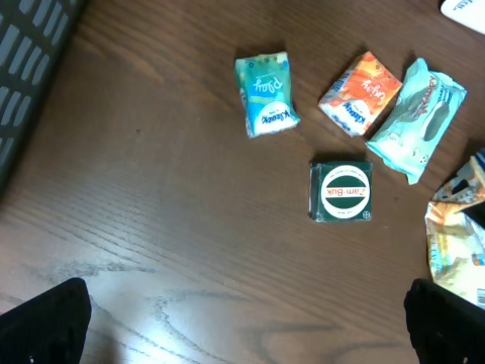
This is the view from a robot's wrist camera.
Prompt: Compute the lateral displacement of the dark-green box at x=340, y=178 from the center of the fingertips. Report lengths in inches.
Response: My estimate is 3.9 in to the right.

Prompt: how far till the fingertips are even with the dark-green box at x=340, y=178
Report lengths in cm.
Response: Something like 23.6 cm.

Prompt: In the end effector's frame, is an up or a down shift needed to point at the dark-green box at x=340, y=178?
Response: Move the gripper down.

